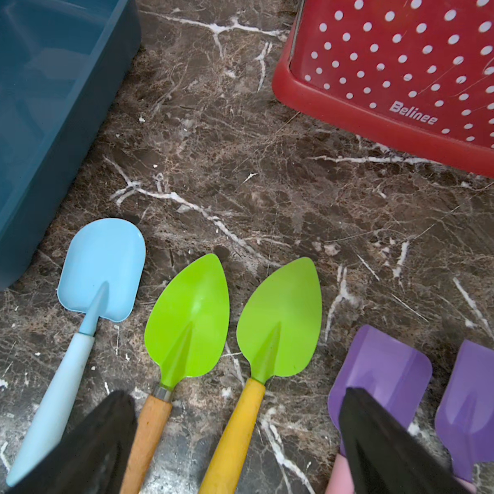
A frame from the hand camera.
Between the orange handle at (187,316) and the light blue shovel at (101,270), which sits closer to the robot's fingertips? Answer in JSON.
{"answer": "orange handle"}
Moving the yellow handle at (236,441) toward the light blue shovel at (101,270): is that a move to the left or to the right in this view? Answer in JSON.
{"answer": "left"}
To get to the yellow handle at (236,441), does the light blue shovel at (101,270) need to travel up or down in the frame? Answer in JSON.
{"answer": "down"}
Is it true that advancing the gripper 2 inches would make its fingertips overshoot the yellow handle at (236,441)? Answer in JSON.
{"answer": false}
